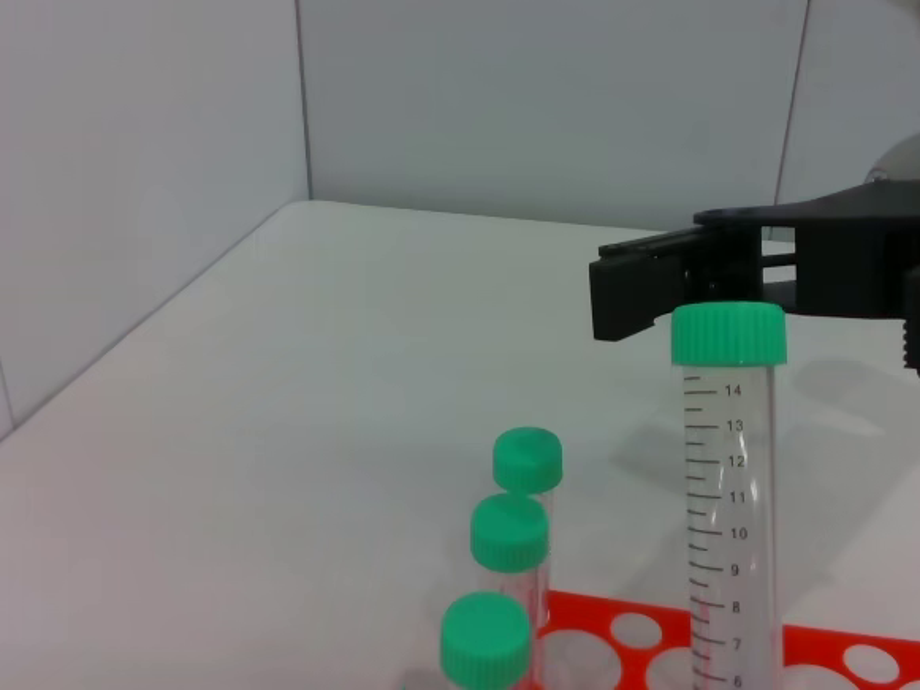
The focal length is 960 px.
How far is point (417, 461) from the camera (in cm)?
47.9
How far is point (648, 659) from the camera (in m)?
0.30
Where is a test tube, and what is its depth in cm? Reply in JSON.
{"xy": [483, 627], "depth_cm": 21.9}
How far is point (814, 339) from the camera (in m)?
0.61
